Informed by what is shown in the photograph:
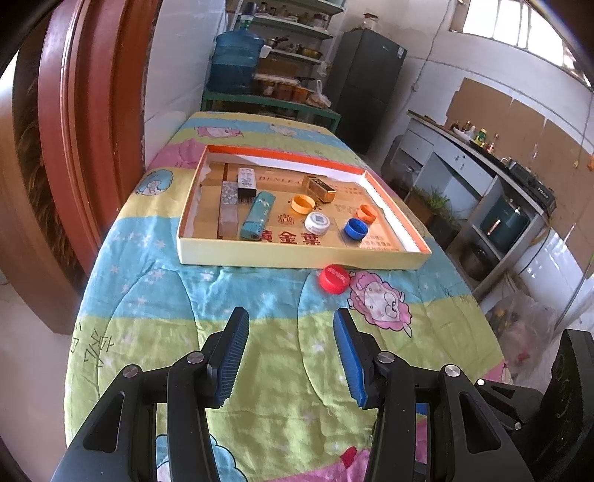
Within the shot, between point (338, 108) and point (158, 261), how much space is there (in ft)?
7.809

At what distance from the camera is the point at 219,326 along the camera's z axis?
0.167 meters

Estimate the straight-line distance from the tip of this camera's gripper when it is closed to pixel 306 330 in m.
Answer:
0.064

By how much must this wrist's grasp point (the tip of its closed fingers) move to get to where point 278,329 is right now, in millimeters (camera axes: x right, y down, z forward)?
(-11, 26, 49)

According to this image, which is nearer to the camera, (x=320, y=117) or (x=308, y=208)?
(x=308, y=208)

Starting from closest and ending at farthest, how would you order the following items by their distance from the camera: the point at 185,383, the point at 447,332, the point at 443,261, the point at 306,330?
the point at 185,383 → the point at 306,330 → the point at 447,332 → the point at 443,261

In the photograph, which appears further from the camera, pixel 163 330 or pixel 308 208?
pixel 308 208

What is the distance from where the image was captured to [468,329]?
0.231 m

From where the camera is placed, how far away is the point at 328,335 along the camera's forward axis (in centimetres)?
18.6

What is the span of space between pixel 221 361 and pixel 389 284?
223 mm

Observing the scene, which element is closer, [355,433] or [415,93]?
[355,433]

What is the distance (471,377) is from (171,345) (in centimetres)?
31.1

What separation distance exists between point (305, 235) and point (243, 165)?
184 mm

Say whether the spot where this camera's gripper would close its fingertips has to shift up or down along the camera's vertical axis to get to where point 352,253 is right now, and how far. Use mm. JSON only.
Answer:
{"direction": "up", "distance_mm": 36}

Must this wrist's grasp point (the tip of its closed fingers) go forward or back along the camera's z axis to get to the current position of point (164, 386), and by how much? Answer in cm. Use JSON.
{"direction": "back", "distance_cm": 6.8}

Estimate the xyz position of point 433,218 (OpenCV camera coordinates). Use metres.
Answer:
(0.917, -0.231, 1.284)

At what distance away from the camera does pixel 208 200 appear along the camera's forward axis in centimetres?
26.6

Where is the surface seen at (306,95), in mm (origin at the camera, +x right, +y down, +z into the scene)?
(80, -959, 1138)

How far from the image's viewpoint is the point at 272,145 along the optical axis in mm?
474

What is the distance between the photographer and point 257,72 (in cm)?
100.4

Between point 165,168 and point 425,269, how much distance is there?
426 mm

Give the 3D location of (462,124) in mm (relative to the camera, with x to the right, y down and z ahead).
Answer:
(1437, -1103, 1300)

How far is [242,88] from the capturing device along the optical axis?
1003mm

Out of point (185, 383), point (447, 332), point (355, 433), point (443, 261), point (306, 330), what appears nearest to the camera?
point (185, 383)

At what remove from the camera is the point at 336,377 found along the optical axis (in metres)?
0.160

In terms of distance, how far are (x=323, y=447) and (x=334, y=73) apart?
2.671m

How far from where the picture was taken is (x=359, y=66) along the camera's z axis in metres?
1.606
